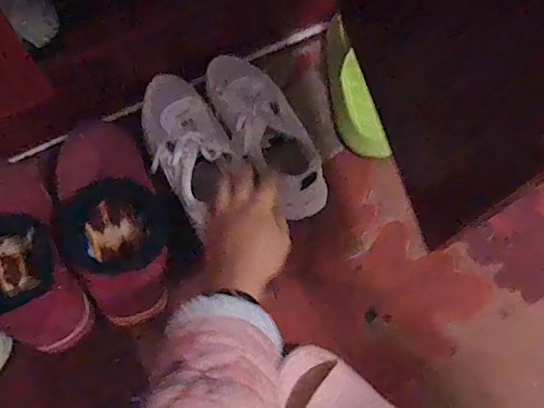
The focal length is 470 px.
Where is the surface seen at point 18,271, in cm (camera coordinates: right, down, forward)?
(-28.1, 7.5, 52.5)

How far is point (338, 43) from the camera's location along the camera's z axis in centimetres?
67.7

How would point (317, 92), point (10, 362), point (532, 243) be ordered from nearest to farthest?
point (10, 362)
point (532, 243)
point (317, 92)

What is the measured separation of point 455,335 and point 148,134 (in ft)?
1.477

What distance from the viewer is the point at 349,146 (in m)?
0.640

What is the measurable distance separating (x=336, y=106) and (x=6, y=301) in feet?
1.542

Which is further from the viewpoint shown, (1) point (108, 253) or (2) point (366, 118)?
(2) point (366, 118)

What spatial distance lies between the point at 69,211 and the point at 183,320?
25.7 cm

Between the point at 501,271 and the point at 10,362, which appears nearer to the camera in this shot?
the point at 10,362

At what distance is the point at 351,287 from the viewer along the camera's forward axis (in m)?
0.582

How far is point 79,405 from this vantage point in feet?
1.765

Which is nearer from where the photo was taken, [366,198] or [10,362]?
[10,362]

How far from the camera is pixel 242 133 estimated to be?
0.558 m

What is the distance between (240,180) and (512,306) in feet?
1.203

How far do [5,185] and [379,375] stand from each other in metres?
0.492

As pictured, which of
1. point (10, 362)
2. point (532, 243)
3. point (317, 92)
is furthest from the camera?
point (317, 92)

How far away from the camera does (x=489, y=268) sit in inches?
23.29

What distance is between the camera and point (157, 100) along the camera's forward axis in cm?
60.5

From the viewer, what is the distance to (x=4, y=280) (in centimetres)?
51.6

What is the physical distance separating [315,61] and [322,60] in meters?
0.012

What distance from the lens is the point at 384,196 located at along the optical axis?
2.036 ft

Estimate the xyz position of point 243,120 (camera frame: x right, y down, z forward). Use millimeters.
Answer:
(-34, -99, 564)

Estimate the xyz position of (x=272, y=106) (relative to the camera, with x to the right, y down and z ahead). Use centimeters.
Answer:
(0.0, -12.4, 59.9)
